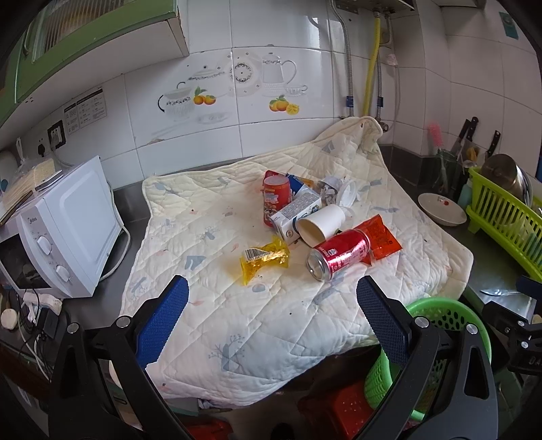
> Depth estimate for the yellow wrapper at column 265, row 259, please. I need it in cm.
Roughly 35.7 cm.
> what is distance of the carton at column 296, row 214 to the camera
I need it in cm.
Roughly 41.3 cm.
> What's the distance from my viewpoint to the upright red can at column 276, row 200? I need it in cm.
Roughly 45.3 cm.
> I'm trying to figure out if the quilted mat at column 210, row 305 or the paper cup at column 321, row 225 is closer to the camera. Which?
The quilted mat.
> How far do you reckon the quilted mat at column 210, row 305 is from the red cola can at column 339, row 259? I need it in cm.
Roughly 23.1 cm.
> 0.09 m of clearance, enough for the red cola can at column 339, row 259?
Yes.
